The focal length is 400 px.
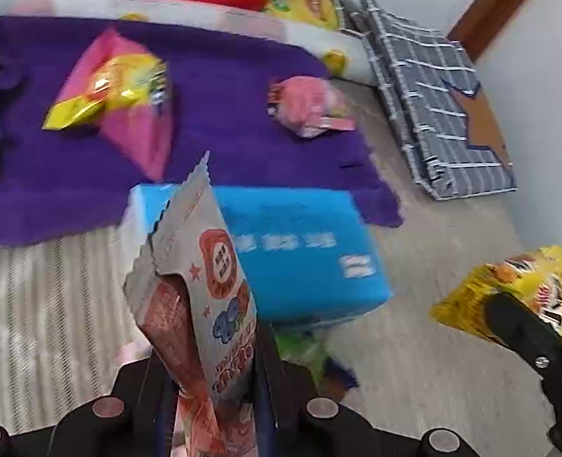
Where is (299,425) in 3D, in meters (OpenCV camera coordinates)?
(0.005, 0.041, 0.077)

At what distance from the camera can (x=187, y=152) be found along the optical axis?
311 millimetres

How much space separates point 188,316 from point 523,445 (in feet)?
1.422

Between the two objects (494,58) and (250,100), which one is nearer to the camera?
(250,100)

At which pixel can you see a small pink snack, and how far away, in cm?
[305,104], 33.3 cm

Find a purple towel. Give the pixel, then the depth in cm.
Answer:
(25,176), 23.2 cm

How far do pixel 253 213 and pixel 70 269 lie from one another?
0.390ft

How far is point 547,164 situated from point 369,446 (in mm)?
707

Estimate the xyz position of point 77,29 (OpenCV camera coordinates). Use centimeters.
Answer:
(-17.9, -18.5, 29.8)

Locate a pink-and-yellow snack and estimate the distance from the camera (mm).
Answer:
(116, 98), 241 mm

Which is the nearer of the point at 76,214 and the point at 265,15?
the point at 76,214

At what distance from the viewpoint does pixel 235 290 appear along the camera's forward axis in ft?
0.325

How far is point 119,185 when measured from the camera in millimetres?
266

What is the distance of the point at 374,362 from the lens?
29.2 centimetres

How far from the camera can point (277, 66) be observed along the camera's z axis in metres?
0.417

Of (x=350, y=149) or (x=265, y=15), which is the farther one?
(x=265, y=15)

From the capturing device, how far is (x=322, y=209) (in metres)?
0.263

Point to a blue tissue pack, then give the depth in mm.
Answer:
(305,254), 235 mm

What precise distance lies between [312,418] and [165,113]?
0.254m

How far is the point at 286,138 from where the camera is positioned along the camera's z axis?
1.226 ft

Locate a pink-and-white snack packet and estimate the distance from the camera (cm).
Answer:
[201, 282], 8.8 cm

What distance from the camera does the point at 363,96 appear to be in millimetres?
511
